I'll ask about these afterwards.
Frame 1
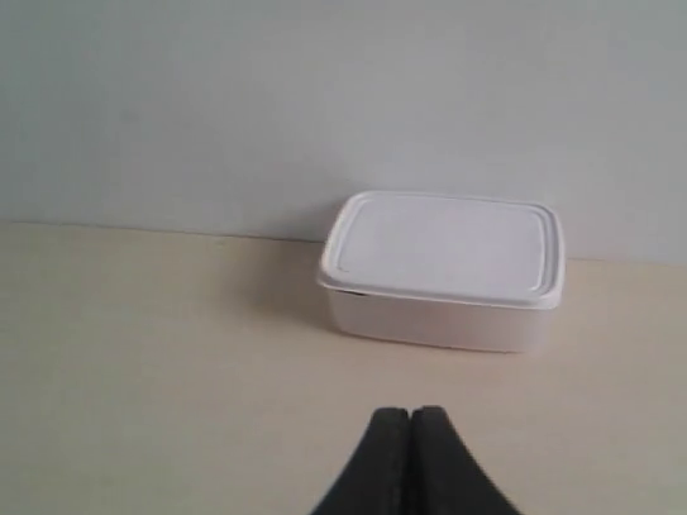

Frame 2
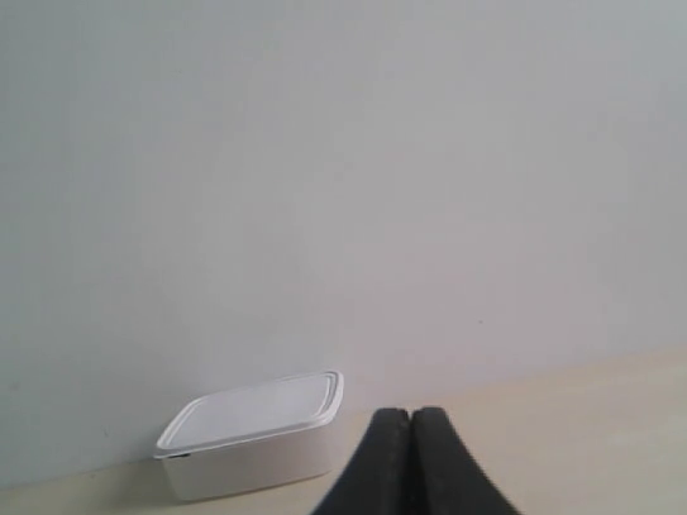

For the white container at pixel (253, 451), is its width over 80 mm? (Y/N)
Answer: Y.
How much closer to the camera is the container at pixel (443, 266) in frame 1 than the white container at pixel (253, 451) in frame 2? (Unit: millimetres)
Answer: 131 mm.
